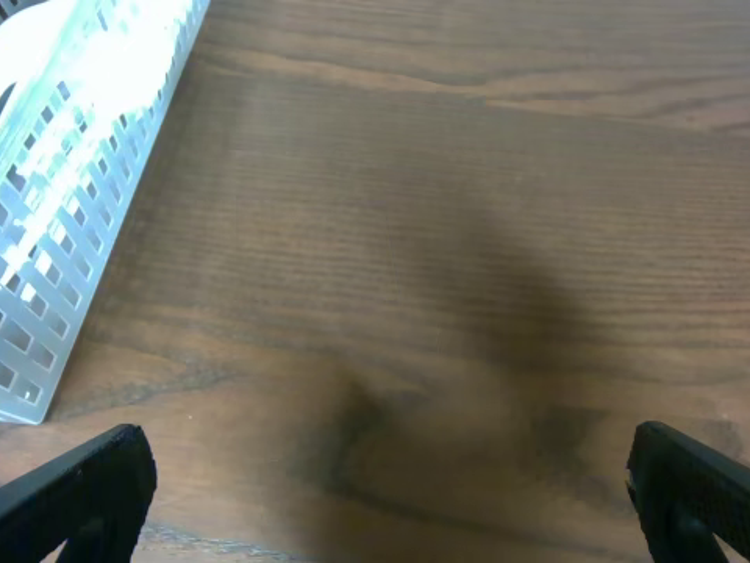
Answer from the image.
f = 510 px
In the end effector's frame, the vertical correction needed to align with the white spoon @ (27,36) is 0.078m up.
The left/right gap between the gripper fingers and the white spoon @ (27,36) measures 0.198m to the left.
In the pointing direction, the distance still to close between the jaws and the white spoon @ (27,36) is 0.235m.
